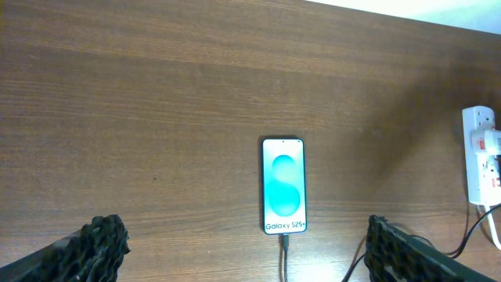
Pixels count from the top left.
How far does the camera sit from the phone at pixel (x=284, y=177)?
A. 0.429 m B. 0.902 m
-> A. 0.429 m
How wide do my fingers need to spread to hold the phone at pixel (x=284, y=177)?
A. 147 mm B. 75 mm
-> B. 75 mm
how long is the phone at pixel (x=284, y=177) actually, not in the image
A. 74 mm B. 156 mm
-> B. 156 mm
